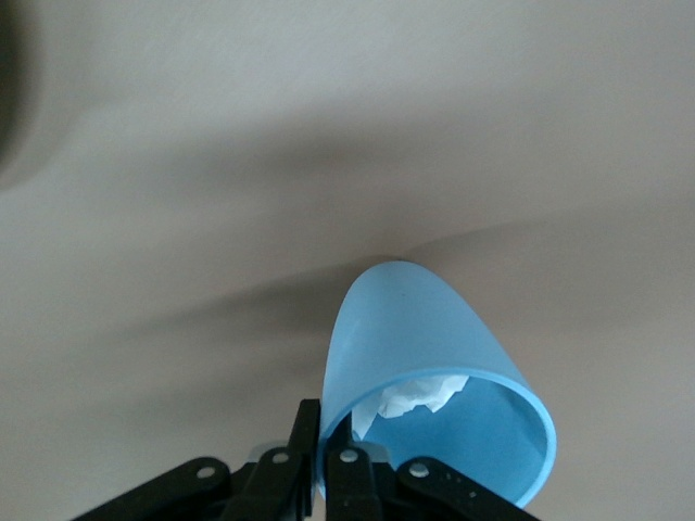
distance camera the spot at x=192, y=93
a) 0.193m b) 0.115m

a

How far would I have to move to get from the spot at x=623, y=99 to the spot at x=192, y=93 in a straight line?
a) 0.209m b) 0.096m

a

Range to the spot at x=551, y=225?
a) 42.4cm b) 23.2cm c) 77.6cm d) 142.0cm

b

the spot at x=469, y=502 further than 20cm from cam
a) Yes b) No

b

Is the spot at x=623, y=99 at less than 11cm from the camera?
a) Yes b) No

b

